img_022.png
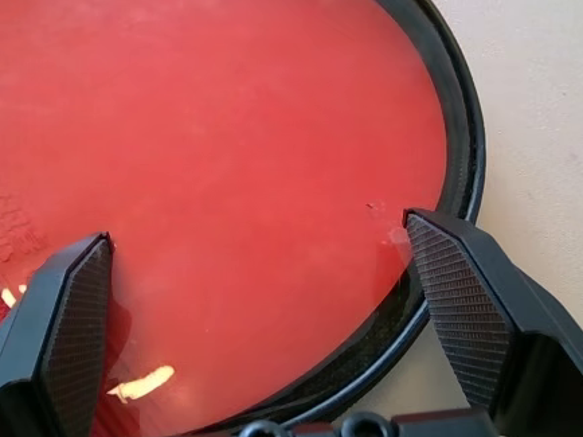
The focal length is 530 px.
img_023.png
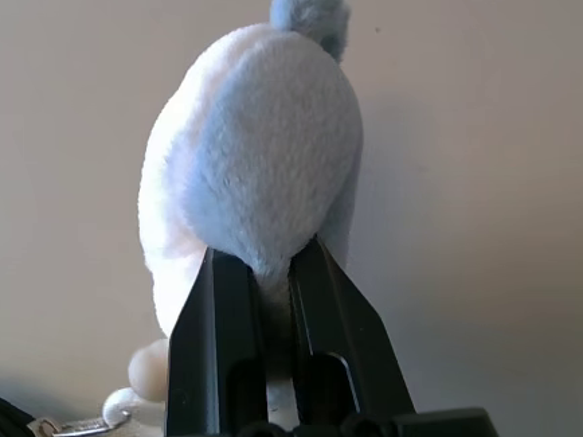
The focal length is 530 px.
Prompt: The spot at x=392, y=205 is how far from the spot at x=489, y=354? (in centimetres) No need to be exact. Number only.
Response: 6

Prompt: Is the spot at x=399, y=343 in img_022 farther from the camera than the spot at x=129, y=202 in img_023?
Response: no

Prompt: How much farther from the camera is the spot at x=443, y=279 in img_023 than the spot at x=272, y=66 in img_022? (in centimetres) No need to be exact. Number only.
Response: 5

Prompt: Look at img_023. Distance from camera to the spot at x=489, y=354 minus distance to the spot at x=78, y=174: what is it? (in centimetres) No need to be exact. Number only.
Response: -6

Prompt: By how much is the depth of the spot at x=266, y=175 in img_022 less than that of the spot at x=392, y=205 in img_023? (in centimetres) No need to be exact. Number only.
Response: 8

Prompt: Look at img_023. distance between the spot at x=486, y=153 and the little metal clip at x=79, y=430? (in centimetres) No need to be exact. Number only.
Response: 19

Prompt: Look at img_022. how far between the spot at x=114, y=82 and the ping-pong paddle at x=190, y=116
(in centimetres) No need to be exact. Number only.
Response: 2

